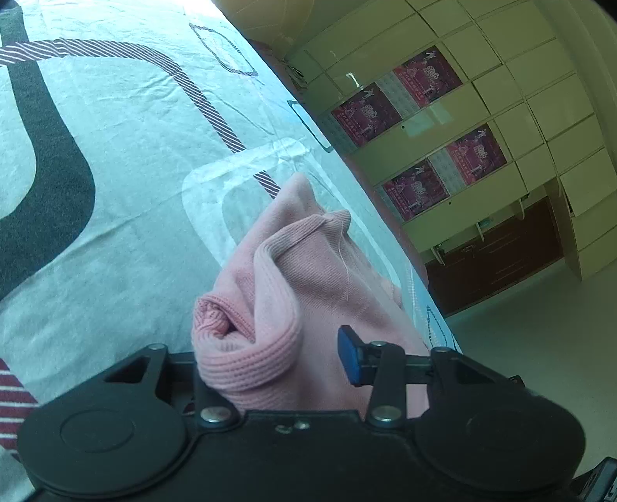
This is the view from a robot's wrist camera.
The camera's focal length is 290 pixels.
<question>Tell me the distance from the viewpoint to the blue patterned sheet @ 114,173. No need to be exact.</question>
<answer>12 centimetres</answer>
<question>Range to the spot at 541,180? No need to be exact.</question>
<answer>193 centimetres</answer>
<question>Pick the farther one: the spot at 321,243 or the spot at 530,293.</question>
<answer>The spot at 530,293</answer>
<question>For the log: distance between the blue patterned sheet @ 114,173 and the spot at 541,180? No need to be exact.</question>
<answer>292 centimetres</answer>
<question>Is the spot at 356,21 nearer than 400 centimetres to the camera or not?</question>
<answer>Yes</answer>
